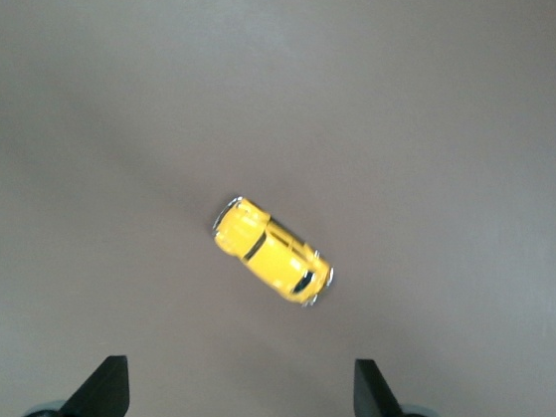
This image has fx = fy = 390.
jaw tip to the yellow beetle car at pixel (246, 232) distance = 16.0 cm
